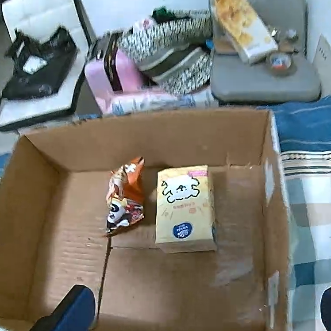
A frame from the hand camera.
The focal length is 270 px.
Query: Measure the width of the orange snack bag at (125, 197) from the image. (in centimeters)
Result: 4.8 cm
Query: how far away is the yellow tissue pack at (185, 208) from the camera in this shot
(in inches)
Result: 11.5 in
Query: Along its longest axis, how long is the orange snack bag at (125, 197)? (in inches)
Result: 3.2 in
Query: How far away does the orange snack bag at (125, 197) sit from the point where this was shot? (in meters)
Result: 0.320 m
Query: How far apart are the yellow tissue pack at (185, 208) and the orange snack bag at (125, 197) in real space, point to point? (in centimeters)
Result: 8.1 cm
